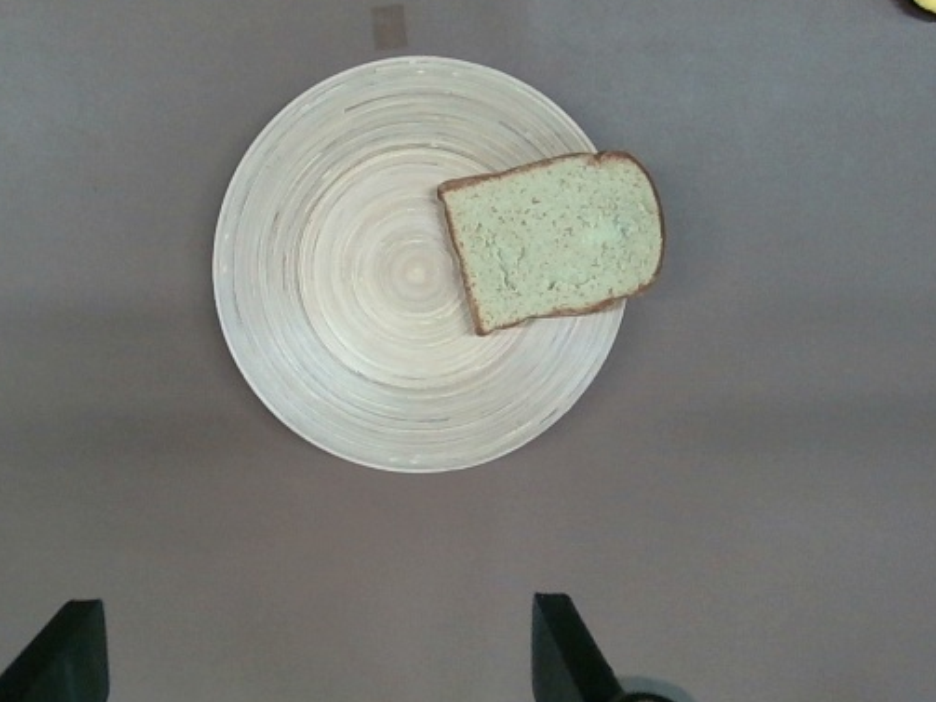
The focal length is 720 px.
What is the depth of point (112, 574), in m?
0.622
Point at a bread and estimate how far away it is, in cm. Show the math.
Pixel: (555, 237)
Edge pixels: (459, 259), (661, 215)
Span in pixels = sqrt((661 - 459)**2 + (259 - 215)**2) = 207 px
Physical span ~ 14.0 cm
Depth = focal length * physical span / span in pixels = 720 * 14.0 / 207 = 48.7 cm
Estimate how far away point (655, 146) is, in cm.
53.3
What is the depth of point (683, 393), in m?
0.572
